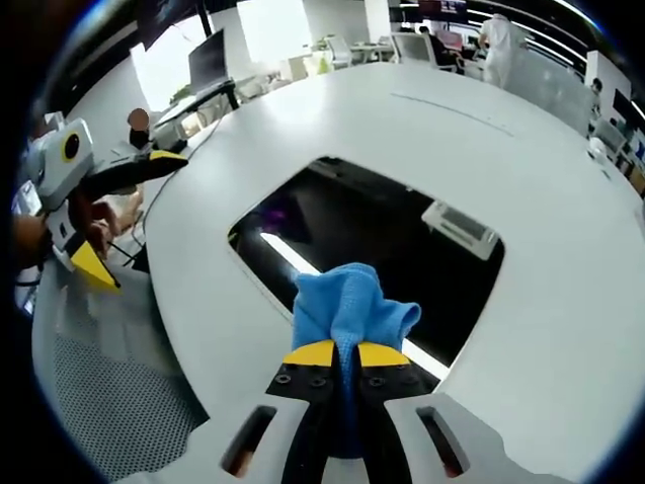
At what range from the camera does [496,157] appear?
21.3 cm

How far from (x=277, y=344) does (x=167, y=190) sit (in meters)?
0.377

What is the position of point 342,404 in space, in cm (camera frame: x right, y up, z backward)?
(0.8, -7.5, -7.8)

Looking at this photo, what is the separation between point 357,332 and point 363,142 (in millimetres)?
250

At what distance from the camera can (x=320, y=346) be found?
99mm

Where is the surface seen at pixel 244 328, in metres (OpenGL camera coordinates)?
(-0.062, -0.067, -0.150)

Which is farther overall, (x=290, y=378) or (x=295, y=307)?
(x=295, y=307)

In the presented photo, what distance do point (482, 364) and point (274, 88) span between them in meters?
5.151

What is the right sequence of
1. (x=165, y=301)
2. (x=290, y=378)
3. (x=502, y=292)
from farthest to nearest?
(x=165, y=301)
(x=502, y=292)
(x=290, y=378)

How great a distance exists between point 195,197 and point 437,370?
0.347 metres

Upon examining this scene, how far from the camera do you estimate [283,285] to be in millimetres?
161

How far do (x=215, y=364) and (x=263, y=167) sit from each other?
0.803 feet

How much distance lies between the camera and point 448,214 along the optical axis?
0.167m

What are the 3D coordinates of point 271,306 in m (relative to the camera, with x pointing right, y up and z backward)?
(-0.039, -0.049, -0.157)

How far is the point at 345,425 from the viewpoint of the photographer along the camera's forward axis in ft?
0.242

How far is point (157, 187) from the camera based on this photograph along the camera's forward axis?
0.362 m

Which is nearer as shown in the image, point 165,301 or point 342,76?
point 165,301

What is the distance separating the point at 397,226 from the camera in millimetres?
171

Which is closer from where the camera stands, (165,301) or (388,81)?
(165,301)

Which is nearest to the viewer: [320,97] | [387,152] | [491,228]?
[491,228]

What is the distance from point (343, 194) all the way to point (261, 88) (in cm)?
530.2

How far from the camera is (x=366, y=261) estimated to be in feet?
0.520

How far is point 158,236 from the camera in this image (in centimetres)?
25.0
